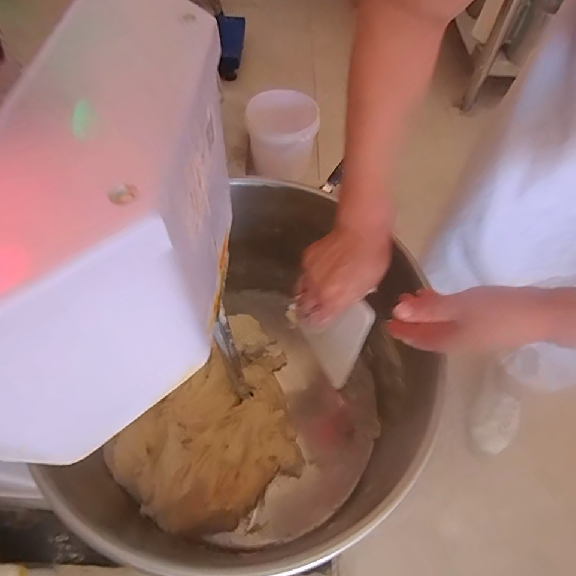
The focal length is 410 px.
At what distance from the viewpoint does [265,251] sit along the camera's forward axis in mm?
659

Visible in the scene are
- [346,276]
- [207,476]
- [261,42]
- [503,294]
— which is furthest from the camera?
[261,42]

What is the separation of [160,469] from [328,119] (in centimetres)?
112.5

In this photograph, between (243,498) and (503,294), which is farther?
(243,498)

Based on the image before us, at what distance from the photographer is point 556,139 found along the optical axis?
0.442m

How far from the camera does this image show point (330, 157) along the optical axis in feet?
4.297

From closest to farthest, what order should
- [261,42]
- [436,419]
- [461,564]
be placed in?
[436,419] → [461,564] → [261,42]

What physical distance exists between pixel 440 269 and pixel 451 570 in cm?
54.8

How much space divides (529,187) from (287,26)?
1320mm

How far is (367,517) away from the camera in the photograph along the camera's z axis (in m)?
0.317

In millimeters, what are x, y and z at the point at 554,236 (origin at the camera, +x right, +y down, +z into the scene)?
(341, -66, 521)

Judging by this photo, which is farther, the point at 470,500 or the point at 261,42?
the point at 261,42

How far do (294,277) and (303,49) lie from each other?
1.161 m

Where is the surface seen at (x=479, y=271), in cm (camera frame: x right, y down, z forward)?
(27.3, -2.3, 57.9)

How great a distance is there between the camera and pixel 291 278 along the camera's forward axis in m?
0.694

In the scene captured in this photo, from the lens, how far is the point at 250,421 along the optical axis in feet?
1.773

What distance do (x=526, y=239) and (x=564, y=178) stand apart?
8.9 centimetres

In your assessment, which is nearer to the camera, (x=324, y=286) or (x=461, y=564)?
(x=324, y=286)

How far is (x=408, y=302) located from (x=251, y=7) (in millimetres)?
1492

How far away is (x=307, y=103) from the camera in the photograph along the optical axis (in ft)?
3.326

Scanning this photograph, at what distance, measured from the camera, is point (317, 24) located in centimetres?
149.3

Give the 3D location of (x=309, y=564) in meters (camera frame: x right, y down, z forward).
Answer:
(0.016, 0.204, 0.300)

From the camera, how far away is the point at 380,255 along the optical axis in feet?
1.283
